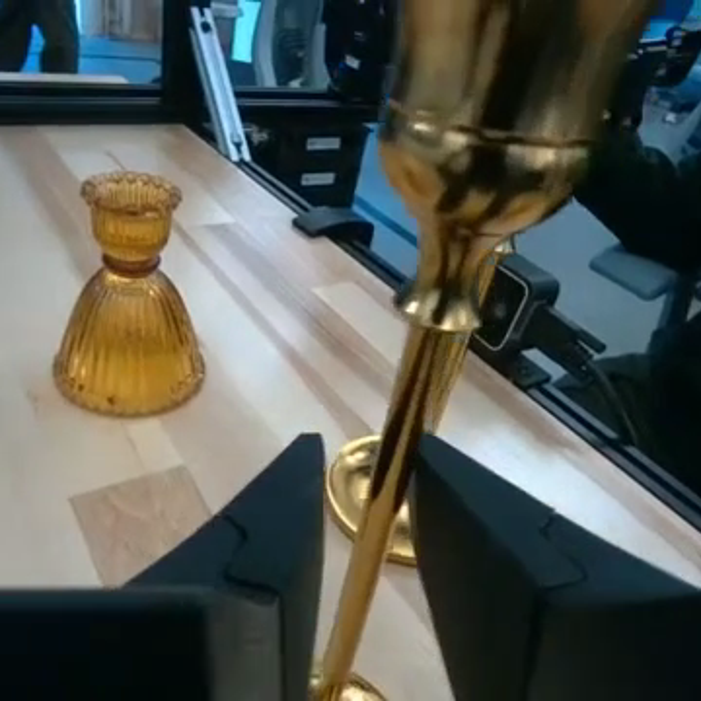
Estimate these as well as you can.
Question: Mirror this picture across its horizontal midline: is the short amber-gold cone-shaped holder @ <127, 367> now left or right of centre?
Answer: Left.

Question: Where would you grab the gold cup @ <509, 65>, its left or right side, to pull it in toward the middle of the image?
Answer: Left.

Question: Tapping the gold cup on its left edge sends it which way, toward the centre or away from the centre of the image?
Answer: Away from the centre.

